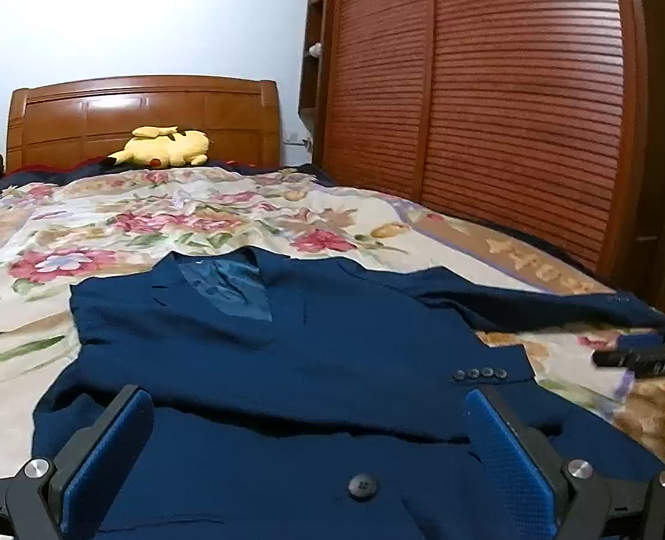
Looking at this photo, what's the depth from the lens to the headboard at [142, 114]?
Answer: 1.496 m.
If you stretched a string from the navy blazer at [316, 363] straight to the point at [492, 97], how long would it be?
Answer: Around 0.935 m, point to point.
